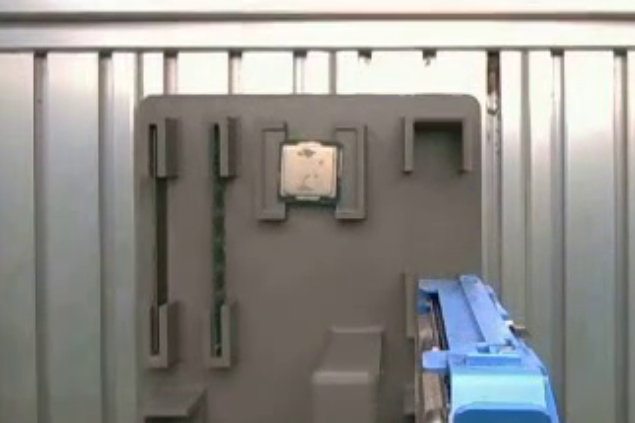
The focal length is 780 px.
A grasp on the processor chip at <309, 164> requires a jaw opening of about 3.3 centimeters.
